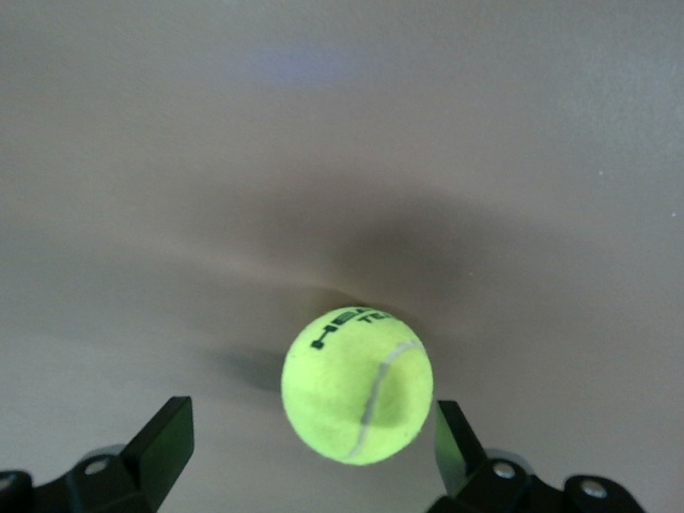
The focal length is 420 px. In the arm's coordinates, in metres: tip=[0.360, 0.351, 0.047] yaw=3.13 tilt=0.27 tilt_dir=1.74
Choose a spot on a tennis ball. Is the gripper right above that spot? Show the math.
Tennis ball: pixel (357, 371)
Spot straight below the gripper: (317, 408)
Error right in the image ≈ 0.016 m
Error up in the image ≈ 0.020 m
Image right, in the arm's axes = (cos(yaw), sin(yaw)) = (cos(3.13), sin(3.13)) = (-1.000, 0.012)
Image up, in the arm's axes = (-sin(yaw), cos(yaw)) = (-0.012, -1.000)
Move = error right × image right + error up × image up = 0.016 × (-1.000, 0.012) + 0.020 × (-0.012, -1.000) = (-0.016, -0.020) m
Goal = tip + move = (0.360, 0.351) + (-0.016, -0.020) = (0.344, 0.331) m
Distance to move = √((-0.016)² + (-0.020)²) = 0.026 m
Lined up (within 0.02 m)? 0.026 ≥ 0.02, so no
